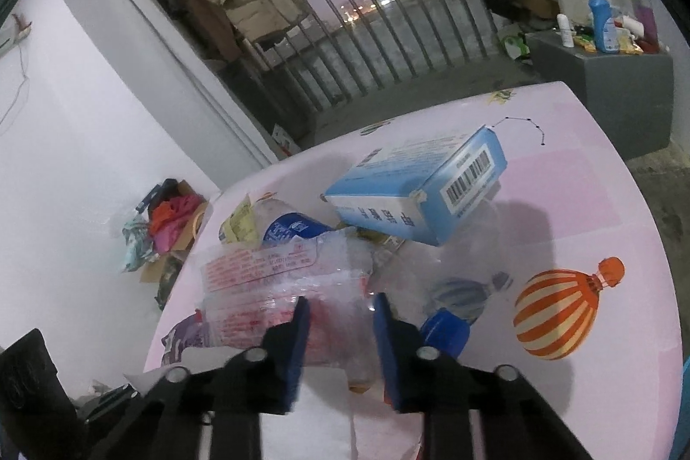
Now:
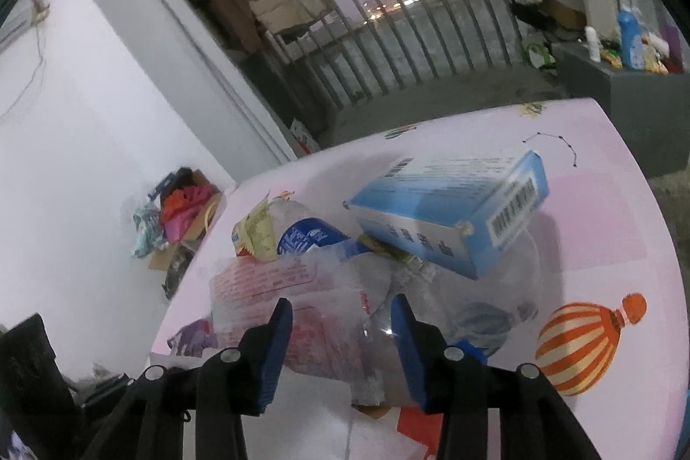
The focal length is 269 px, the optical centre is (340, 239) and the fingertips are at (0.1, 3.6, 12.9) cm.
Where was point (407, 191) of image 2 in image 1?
[372, 176]
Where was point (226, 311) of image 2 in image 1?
[221, 297]
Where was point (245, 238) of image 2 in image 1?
[231, 235]
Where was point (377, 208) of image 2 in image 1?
[347, 194]
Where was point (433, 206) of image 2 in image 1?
[392, 183]
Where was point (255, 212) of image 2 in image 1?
[238, 210]
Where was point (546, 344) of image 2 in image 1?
[523, 311]
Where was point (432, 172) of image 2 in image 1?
[396, 157]
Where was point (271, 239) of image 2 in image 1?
[254, 234]
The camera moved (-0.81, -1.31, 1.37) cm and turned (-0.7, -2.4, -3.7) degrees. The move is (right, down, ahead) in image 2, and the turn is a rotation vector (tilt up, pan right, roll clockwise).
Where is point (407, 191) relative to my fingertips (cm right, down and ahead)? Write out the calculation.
Same point in image 1: (372, 176)
Lens distortion: small
With the camera's turn undone = (372, 176) rotated by (0.7, 2.4, 3.7) degrees = (388, 175)
Disparity in x = 388 - 407 = -19 px
Pixels from centre = 388 - 340 = 48 px
Depth = (focal length * move right - pixels from centre * move ahead) / disparity = (269 * (-0.81) - 48 * 1.37) / (-19) = (-217.89 - 65.76) / (-19) = -283.65 / (-19) = 14.9 cm
Right of the camera = (x - centre x) * depth / focal length = (407 - 340) * 14.9 / 269 = 3.7 cm
Down from the camera = (y - centre y) * depth / focal length = (191 - 239) * 14.9 / 269 = -2.7 cm
From the fingertips = (right, down, depth) - fingertips = (3.7, -2.7, 14.9) - (0.1, 3.6, 12.9) = (3.6, -6.3, 2.0) cm
Would closing now pinch that exact spot? no
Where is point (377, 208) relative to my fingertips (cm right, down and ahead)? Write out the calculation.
Same point in image 1: (347, 194)
Lens distortion: small
With the camera's turn undone = (347, 194) rotated by (0.7, 2.4, 3.7) degrees = (361, 191)
Disparity in y = 191 - 208 = -17 px
Pixels from centre = 191 - 239 = -48 px
Depth = (focal length * move down - pixels from centre * move ahead) / disparity = (269 * (-1.31) - (-48) * 1.37) / (-17) = (-352.39 - (-65.76)) / (-17) = -286.63 / (-17) = 16.9 cm
Right of the camera = (x - centre x) * depth / focal length = (377 - 340) * 16.9 / 269 = 2.3 cm
Down from the camera = (y - centre y) * depth / focal length = (208 - 239) * 16.9 / 269 = -1.9 cm
From the fingertips = (right, down, depth) - fingertips = (2.3, -1.9, 16.9) - (0.1, 3.6, 12.9) = (2.2, -5.5, 4.0) cm
Would closing now pinch that exact spot? no
